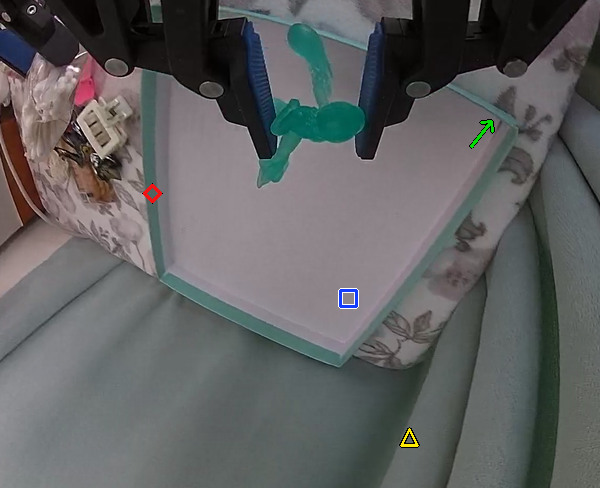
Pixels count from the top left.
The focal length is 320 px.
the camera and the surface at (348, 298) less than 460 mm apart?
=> Yes.
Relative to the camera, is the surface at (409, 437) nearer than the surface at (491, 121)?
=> No.
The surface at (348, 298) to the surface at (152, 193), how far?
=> 205 mm.
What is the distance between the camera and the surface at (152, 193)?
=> 267 mm.
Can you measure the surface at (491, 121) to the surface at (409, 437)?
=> 213 mm.
